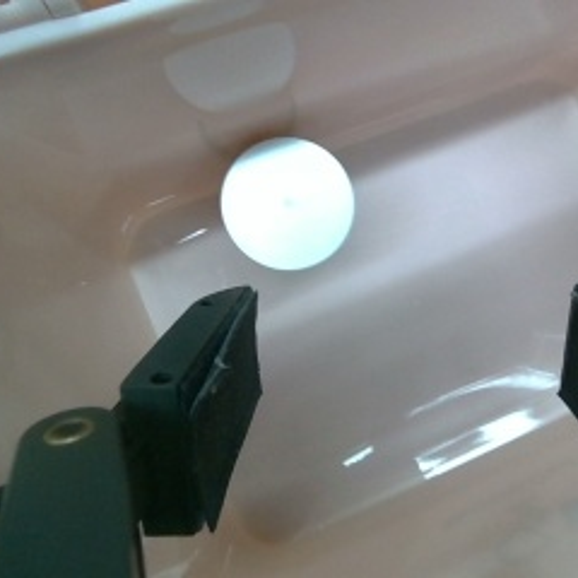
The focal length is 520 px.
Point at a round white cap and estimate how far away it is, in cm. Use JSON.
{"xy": [287, 203], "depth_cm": 15.9}
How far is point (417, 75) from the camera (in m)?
0.19
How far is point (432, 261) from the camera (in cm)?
22.3
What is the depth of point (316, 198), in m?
0.16
